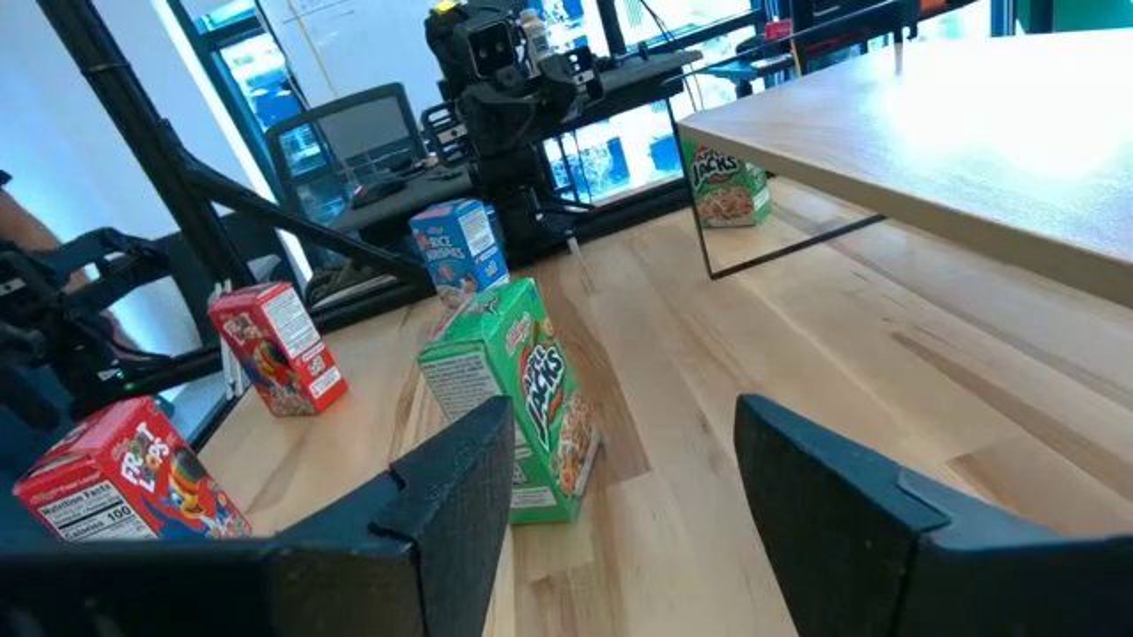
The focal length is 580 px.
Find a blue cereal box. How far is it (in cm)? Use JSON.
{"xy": [454, 236], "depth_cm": 57.3}
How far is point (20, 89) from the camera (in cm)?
262.7
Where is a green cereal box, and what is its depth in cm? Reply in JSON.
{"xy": [493, 354], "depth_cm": 27.1}
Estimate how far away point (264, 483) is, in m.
0.463
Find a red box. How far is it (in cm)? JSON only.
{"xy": [261, 319], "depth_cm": 50.4}
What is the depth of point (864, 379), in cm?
34.8
